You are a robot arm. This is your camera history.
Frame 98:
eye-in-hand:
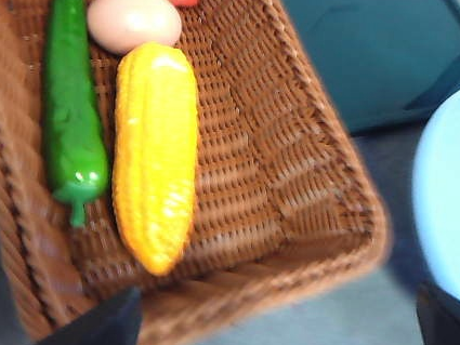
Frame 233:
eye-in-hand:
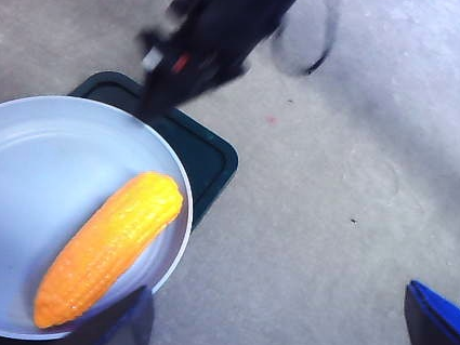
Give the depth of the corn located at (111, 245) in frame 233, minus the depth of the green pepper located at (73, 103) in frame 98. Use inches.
3.4 inches
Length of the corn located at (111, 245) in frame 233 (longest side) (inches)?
Approximately 5.6 inches
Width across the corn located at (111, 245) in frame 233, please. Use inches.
Approximately 1.8 inches
